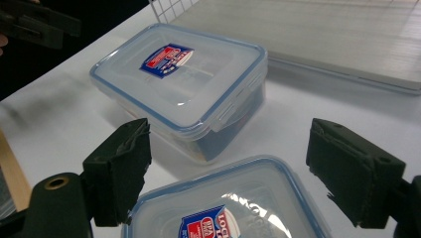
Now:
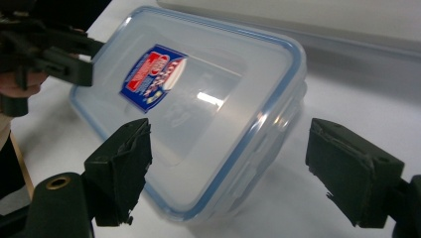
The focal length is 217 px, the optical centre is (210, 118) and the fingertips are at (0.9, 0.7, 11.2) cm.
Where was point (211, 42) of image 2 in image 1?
[210, 44]
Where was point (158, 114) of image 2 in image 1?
[172, 79]
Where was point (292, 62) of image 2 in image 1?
[259, 56]
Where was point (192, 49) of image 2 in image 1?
[196, 46]
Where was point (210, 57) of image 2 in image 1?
[209, 51]
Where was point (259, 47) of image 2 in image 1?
[240, 48]
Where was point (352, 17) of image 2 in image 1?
[297, 49]
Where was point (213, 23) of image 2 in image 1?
[210, 35]
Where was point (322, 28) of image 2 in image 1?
[279, 54]
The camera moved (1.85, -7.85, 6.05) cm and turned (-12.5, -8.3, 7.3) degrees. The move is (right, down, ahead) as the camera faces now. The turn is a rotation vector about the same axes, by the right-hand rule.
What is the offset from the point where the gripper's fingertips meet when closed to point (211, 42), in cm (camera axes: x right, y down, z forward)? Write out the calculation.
Match in image 1: (210, 44)
Lens distortion: small
Corrected for the turn = (210, 44) rotated by (12.5, 8.3, -7.3) degrees = (230, -16)
Shift in y = -16 − 42 = -58 px
Pixels from centre = -16 − 118 = -134 px
Depth = (focal length × move down − pixels from centre × move ahead) ÷ shift = (217 × (-7.85) − (-134) × 6.05) ÷ (-58) = (-1703.45 − (-810.7)) ÷ (-58) = -892.75 ÷ (-58) = 15.4 cm
Right of the camera = (x − centre x) × depth ÷ focal length = (211 − 210) × 15.4 ÷ 217 = 0.1 cm
Down from the camera = (y − centre y) × depth ÷ focal length = (42 − 118) × 15.4 ÷ 217 = -5.4 cm
Offset = (right, down, depth) − fingertips = (0.1, -5.4, 15.4) − (0.9, 0.7, 11.2) = (-0.8, -6.1, 4.2) cm
If I closed now, would that point be between the fingertips? no
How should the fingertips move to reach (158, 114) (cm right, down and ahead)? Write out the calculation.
Match in image 1: (172, 79)
Lens distortion: small
Corrected for the turn = (172, 79) rotated by (12.5, 8.3, -7.3) degrees = (195, 32)
Shift in y = 32 − 114 = -82 px
Pixels from centre = 32 − 118 = -86 px
Depth = (focal length × move down − pixels from centre × move ahead) ÷ shift = (217 × (-7.85) − (-86) × 6.05) ÷ (-82) = (-1703.45 − (-520.3)) ÷ (-82) = -1183.15 ÷ (-82) = 14.4 cm
Right of the camera = (x − centre x) × depth ÷ focal length = (158 − 210) × 14.4 ÷ 217 = -3.5 cm
Down from the camera = (y − centre y) × depth ÷ focal length = (114 − 118) × 14.4 ÷ 217 = -0.3 cm
Offset = (right, down, depth) − fingertips = (-3.5, -0.3, 14.4) − (0.9, 0.7, 11.2) = (-4.4, -1.0, 3.2) cm
If I closed now, would that point be between the fingertips? no
